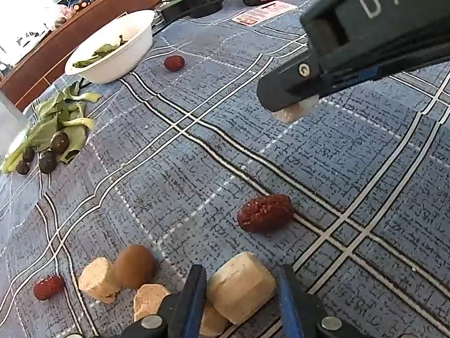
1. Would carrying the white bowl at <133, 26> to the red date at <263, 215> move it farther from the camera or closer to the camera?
closer
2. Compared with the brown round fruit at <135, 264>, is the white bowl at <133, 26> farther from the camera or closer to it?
farther
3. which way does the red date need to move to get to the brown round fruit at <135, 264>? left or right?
left
